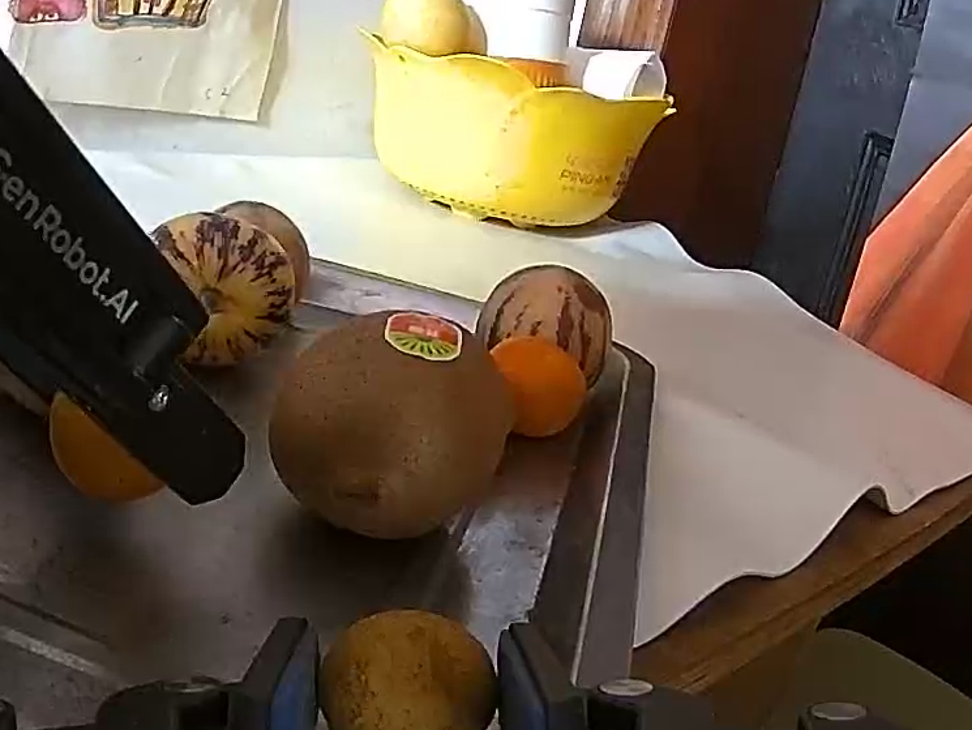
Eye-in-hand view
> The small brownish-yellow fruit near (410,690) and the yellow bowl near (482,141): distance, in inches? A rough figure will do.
19 inches
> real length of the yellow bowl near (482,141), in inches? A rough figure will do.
7 inches
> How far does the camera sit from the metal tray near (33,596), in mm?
186 millimetres
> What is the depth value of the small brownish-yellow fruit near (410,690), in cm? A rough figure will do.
13 centimetres
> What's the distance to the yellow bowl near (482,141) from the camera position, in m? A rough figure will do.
0.57 metres
